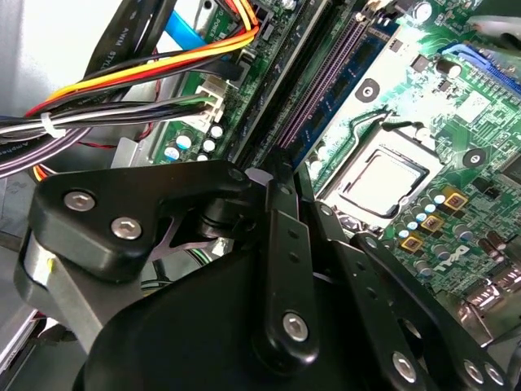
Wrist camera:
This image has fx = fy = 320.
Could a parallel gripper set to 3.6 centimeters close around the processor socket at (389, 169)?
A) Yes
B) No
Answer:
B
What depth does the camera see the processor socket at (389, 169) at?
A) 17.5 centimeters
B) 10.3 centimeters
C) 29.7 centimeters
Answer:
A
